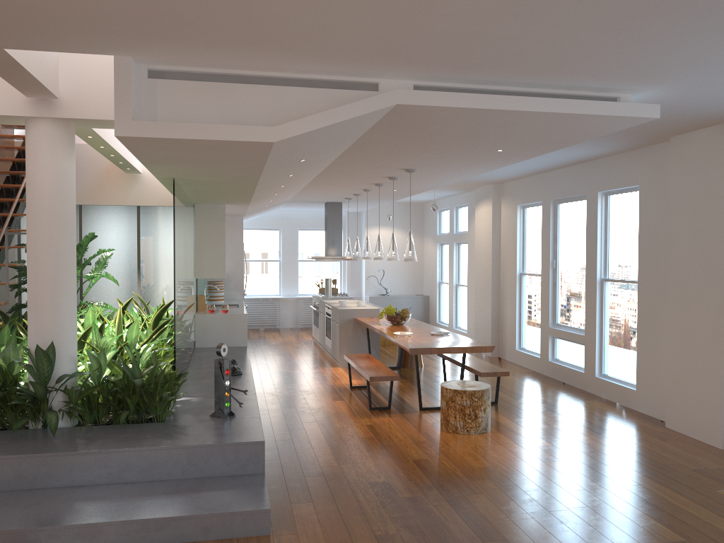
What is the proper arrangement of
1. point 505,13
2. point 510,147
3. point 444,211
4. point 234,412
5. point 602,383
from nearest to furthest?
1. point 505,13
2. point 234,412
3. point 510,147
4. point 602,383
5. point 444,211

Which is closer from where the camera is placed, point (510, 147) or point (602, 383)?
point (510, 147)

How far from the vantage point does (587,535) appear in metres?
3.61

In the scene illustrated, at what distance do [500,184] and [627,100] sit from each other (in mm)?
5516

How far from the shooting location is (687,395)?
221 inches

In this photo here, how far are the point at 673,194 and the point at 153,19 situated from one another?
4.81 metres

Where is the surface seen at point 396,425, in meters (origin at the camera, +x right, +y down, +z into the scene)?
(0.32, 1.45, 5.90)

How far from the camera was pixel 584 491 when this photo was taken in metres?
4.29

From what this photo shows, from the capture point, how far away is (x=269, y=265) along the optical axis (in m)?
13.6

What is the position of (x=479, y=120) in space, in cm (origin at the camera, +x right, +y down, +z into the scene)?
(79, -102, 425)

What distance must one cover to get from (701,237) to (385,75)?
11.0 ft

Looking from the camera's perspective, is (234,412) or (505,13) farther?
(234,412)

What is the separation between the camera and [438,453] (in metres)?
5.09

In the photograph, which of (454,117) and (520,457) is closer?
(454,117)

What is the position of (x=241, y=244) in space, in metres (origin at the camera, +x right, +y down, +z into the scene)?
(-2.08, -0.46, 10.82)

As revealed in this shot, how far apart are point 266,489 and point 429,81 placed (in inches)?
108

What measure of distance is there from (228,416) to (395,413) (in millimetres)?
2087

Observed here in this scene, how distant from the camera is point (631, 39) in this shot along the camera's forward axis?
10.4 feet

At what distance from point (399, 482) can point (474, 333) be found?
6.27 meters

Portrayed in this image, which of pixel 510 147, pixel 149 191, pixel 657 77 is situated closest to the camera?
pixel 657 77

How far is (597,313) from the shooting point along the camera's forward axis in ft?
23.7

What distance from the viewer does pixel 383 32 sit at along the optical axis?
121 inches

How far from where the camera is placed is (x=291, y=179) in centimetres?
669
